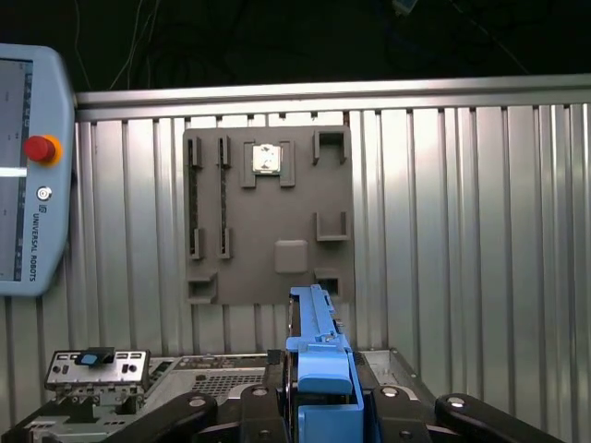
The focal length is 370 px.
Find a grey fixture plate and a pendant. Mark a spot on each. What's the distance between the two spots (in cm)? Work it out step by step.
Grey fixture plate: at (268, 222), depth ≈ 45.0 cm
Pendant: at (28, 175), depth ≈ 42.2 cm
Offset across the image ≈ 28.4 cm
Depth offset = 45.0 - 42.2 = 2.8 cm
Distance = √(offset across the image² + depth offset²) = √(28.4² + 2.8²) = 28.5 cm
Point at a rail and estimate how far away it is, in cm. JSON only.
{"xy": [317, 324], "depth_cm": 17.3}
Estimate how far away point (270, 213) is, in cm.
44.9
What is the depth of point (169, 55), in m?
1.301
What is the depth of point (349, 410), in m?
0.114
